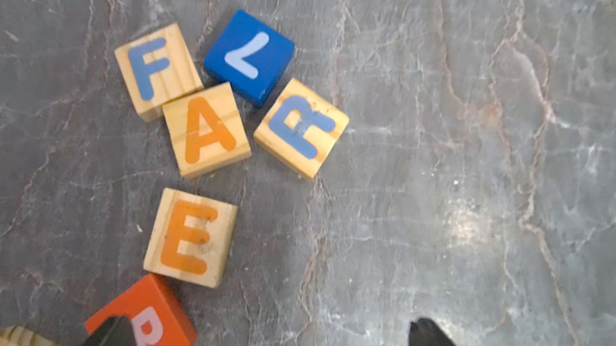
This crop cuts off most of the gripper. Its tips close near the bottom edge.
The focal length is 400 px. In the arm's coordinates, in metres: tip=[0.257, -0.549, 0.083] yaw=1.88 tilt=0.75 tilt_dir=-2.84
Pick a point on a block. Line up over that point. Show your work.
Block: at (206, 130)
Spot straight below the gripper: (266, 300)
Offset right in the picture ≈ -0.024 m
Offset up in the picture ≈ 0.062 m
Picture right, in the arm's axes = (cos(yaw), sin(yaw)) = (cos(1.88), sin(1.88)) = (-0.304, 0.953)
Picture up, in the arm's axes = (-sin(yaw), cos(yaw)) = (-0.953, -0.304)
Move = offset right · picture right + offset up · picture up = -0.024 · (-0.304, 0.953) + 0.062 · (-0.953, -0.304) = (-0.052, -0.042) m
Target = tip + move = (0.257, -0.549) + (-0.052, -0.042) = (0.205, -0.591) m
Length of the move = √((-0.052)² + (-0.042)²) = 0.067 m
Lined up before moving (within 0.02 m)? 0.067 ≥ 0.02, so no
